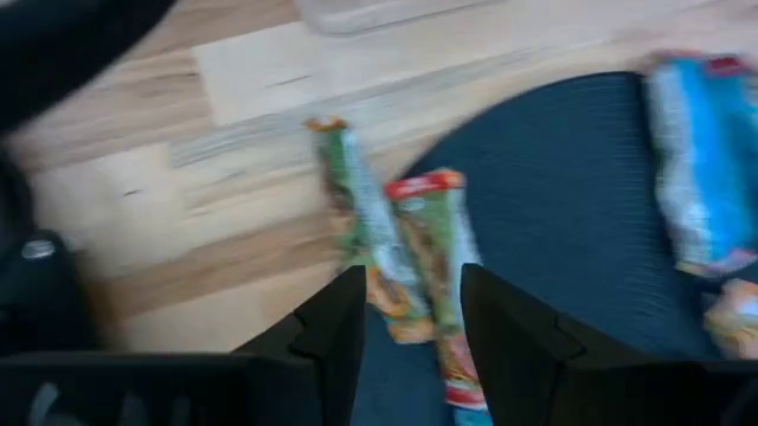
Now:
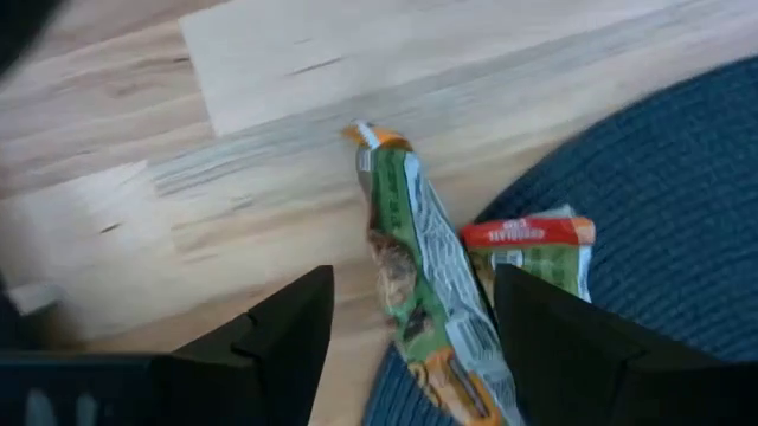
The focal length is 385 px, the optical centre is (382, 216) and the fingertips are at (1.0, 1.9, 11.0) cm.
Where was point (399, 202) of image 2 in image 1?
[343, 162]
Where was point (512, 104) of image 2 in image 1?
[416, 108]
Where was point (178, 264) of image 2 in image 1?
[184, 218]
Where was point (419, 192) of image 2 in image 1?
[357, 155]
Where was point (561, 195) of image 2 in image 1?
[446, 163]
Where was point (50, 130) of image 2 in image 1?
[90, 120]
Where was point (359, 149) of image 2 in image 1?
[317, 134]
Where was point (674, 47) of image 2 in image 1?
[512, 76]
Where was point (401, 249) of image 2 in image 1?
[345, 192]
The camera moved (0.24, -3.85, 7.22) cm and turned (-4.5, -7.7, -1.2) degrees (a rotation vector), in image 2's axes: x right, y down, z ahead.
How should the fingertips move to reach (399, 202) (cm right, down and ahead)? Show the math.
In image 1: (343, 162)
Lens distortion: small
With the camera's turn undone = (343, 162) rotated by (4.5, 7.7, 1.2) degrees = (396, 131)
Disparity in y = 131 - 202 = -71 px
Pixels from centre = 131 - 216 = -85 px
Depth = (focal length * move down - pixels from centre * move ahead) / disparity = (385 * (-3.85) - (-85) * 7.22) / (-71) = (-1482.25 - (-613.7)) / (-71) = -868.55 / (-71) = 12.2 cm
Right of the camera = (x - centre x) * depth / focal length = (399 - 382) * 12.2 / 385 = 0.5 cm
Down from the camera = (y - centre y) * depth / focal length = (202 - 216) * 12.2 / 385 = -0.4 cm
Offset = (right, down, depth) - fingertips = (0.5, -0.4, 12.2) - (1.0, 1.9, 11.0) = (-0.5, -2.3, 1.2) cm
Between the fingers? no
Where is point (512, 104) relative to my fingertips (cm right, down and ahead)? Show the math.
In image 1: (416, 108)
Lens distortion: small
With the camera's turn undone = (416, 108) rotated by (4.5, 7.7, 1.2) degrees = (473, 73)
Disparity in x = 473 - 512 = -39 px
Pixels from centre = 473 - 382 = 91 px
Depth = (focal length * move right - pixels from centre * move ahead) / disparity = (385 * 0.24 - 91 * 7.22) / (-39) = (92.4 - 657.02) / (-39) = -564.62 / (-39) = 14.5 cm
Right of the camera = (x - centre x) * depth / focal length = (512 - 382) * 14.5 / 385 = 4.9 cm
Down from the camera = (y - centre y) * depth / focal length = (104 - 216) * 14.5 / 385 = -4.2 cm
Offset = (right, down, depth) - fingertips = (4.9, -4.2, 14.5) - (1.0, 1.9, 11.0) = (3.9, -6.1, 3.5) cm
Between the fingers? no
